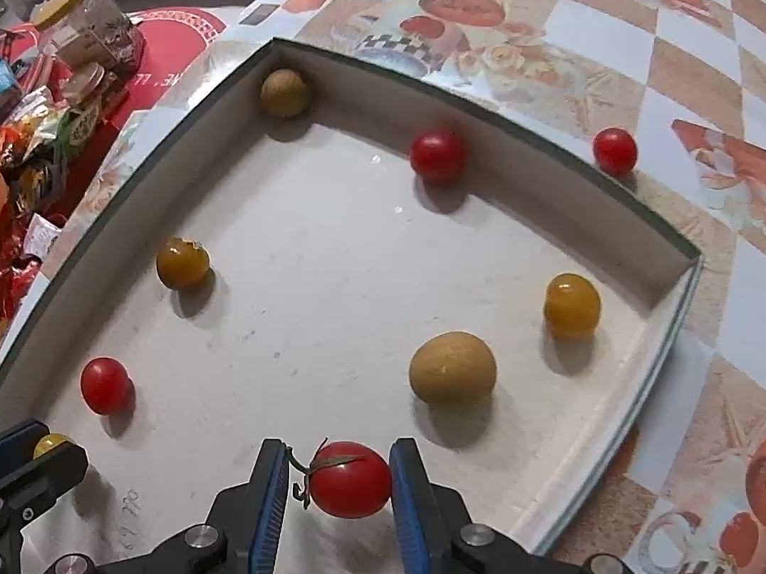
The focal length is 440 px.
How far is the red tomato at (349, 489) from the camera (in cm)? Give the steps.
True size ~ 2.1 cm
Edge pixels: (349, 441), (349, 518)
Size in the image = 518 - 441 = 77 px
Distance from the camera = focal length * true size / size in the image = 440 * 2.1 / 77 = 12.0 cm
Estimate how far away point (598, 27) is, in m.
0.174
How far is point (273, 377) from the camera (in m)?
0.164
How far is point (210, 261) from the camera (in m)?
0.184
